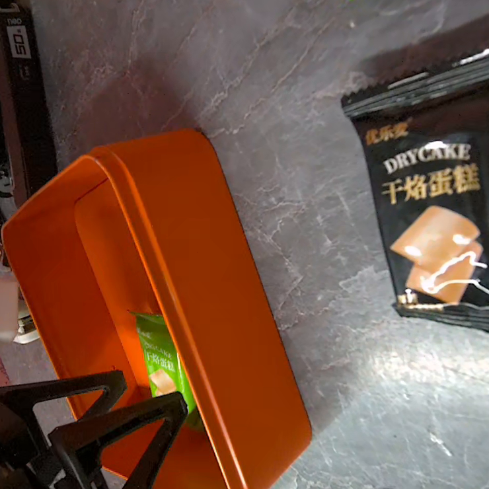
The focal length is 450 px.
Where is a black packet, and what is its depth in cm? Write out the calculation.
Position in the image: (431, 123)
Endpoints: (431, 70), (459, 325)
Size in the image = √((459 - 431)² + (325 - 70)²) = 257 px
Actual size ≈ 8.0 cm
Distance = focal length · actual size / size in the image = 450 · 8.0 / 257 = 14.0 cm
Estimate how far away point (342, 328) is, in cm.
20.9
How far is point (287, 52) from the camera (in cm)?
18.2
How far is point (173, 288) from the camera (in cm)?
19.6
